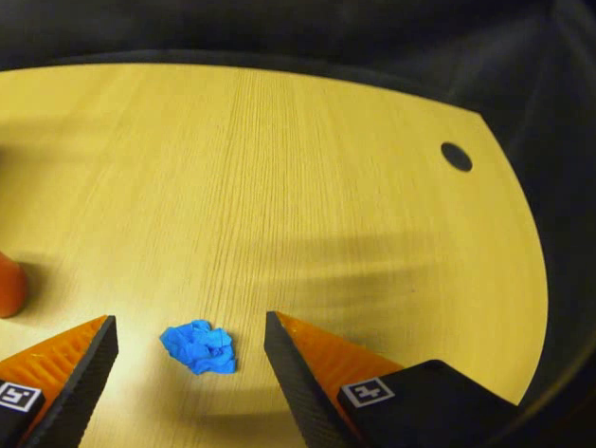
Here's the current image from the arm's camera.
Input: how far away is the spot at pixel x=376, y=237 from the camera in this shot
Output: 10.3 inches
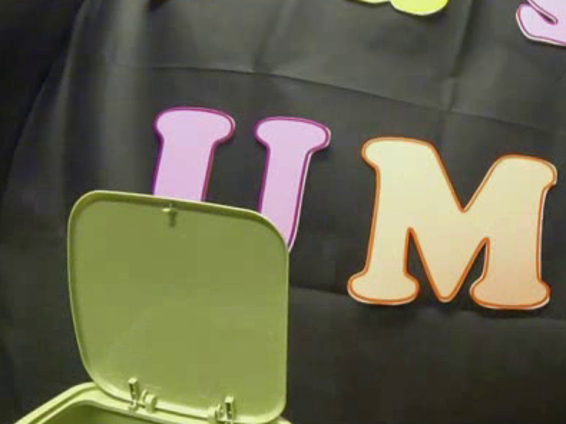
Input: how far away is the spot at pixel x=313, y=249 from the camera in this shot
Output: 27.5 inches
